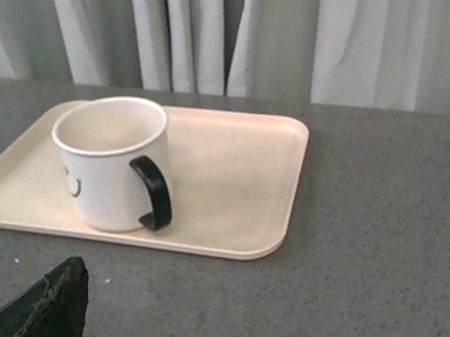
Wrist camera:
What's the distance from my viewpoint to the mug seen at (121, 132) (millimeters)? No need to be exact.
approximately 502 millimeters
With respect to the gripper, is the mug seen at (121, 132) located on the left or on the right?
left
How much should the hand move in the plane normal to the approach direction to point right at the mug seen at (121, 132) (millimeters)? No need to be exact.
left by 145 millimeters, down by 165 millimeters
